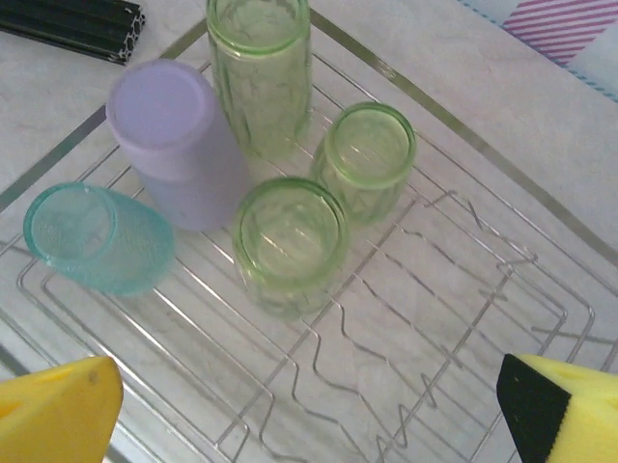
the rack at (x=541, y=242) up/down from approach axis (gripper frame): down 10.5 cm
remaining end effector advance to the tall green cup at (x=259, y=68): 17.4 cm
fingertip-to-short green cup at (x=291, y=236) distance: 10.5 cm
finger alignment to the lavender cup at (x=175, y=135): left 7.3 cm / up 2.9 cm
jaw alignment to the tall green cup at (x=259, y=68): left 2.9 cm / up 6.1 cm
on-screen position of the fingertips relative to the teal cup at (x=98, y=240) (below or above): below
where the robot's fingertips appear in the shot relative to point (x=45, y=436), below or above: above
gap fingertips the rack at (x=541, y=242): 37.6 cm
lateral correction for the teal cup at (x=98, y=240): left
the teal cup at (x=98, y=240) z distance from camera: 22.7 cm
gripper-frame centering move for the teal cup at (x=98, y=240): left 12.7 cm / down 3.2 cm
